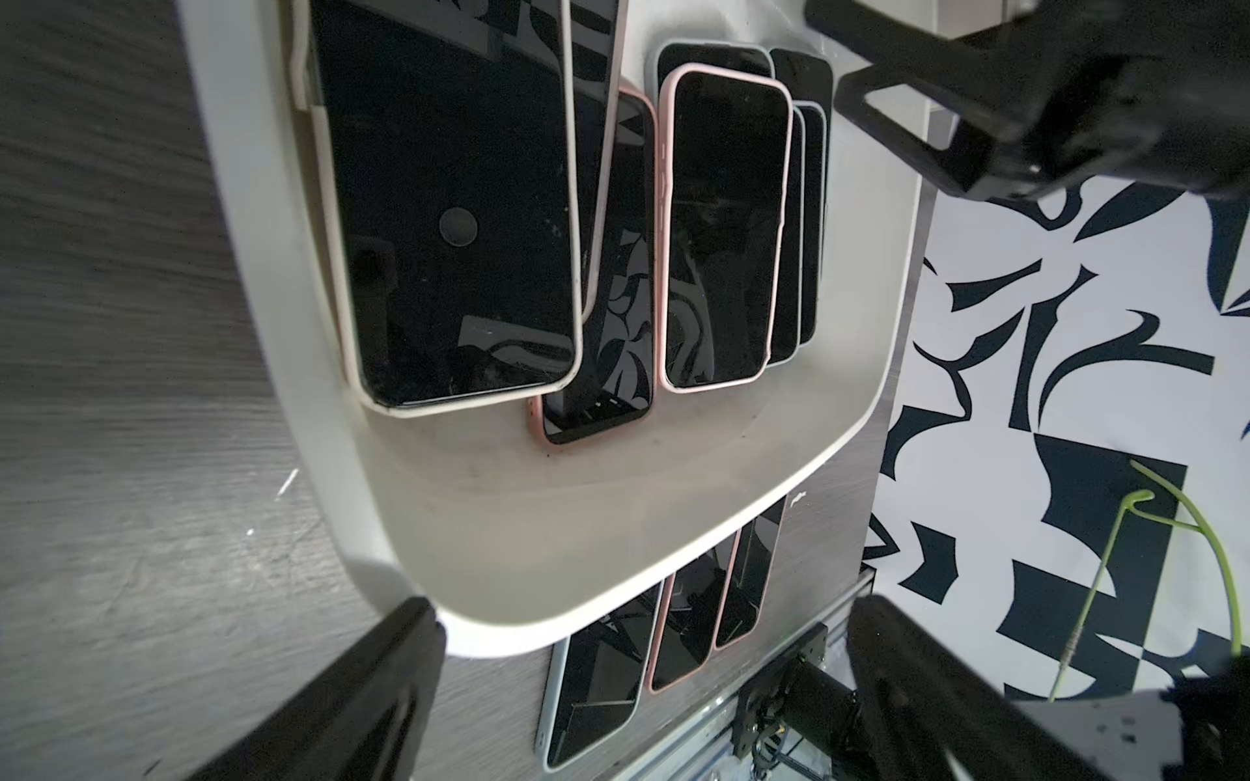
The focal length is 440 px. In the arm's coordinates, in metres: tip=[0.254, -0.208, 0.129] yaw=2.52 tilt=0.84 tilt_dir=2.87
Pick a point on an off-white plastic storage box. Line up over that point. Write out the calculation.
Off-white plastic storage box: at (544, 578)
Going straight down, the gripper lands at: (429, 471)
Error right in the image ≈ 0.009 m
Error up in the image ≈ -0.019 m
Image right, in the arm's axes = (cos(yaw), sin(yaw)) = (cos(2.52), sin(2.52)) = (-0.813, 0.582)
Image up, in the arm's axes = (-sin(yaw), cos(yaw)) = (-0.582, -0.813)
Move = error right × image right + error up × image up = 0.009 × (-0.813, 0.582) + (-0.019) × (-0.582, -0.813) = (0.004, 0.021) m
Goal = tip + move = (0.254, -0.208) + (0.004, 0.021) = (0.258, -0.187) m
Distance to move = √(0.004² + 0.021²) = 0.021 m
Lined up already (within 0.02 m)? 0.021 ≥ 0.02, so no
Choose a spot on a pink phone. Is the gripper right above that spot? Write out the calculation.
Pink phone: at (726, 112)
Going straight down, the gripper lands at: (429, 471)
Error right in the image ≈ 0.149 m
Error up in the image ≈ 0.146 m
Image right, in the arm's axes = (cos(yaw), sin(yaw)) = (cos(2.52), sin(2.52)) = (-0.813, 0.582)
Image up, in the arm's axes = (-sin(yaw), cos(yaw)) = (-0.582, -0.813)
Move = error right × image right + error up × image up = 0.149 × (-0.813, 0.582) + 0.146 × (-0.582, -0.813) = (-0.206, -0.032) m
Goal = tip + move = (0.254, -0.208) + (-0.206, -0.032) = (0.048, -0.240) m
Distance to move = √((-0.206)² + (-0.032)²) = 0.208 m
Lined up (within 0.02 m)? 0.208 ≥ 0.02, so no
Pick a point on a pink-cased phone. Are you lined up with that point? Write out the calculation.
Pink-cased phone: at (692, 66)
Going straight down, the gripper lands at: (429, 471)
Error right in the image ≈ 0.124 m
Error up in the image ≈ 0.160 m
Image right, in the arm's axes = (cos(yaw), sin(yaw)) = (cos(2.52), sin(2.52)) = (-0.813, 0.582)
Image up, in the arm's axes = (-sin(yaw), cos(yaw)) = (-0.582, -0.813)
Move = error right × image right + error up × image up = 0.124 × (-0.813, 0.582) + 0.160 × (-0.582, -0.813) = (-0.194, -0.058) m
Goal = tip + move = (0.254, -0.208) + (-0.194, -0.058) = (0.060, -0.266) m
Distance to move = √((-0.194)² + (-0.058)²) = 0.202 m
Lined up (within 0.02 m)? 0.202 ≥ 0.02, so no
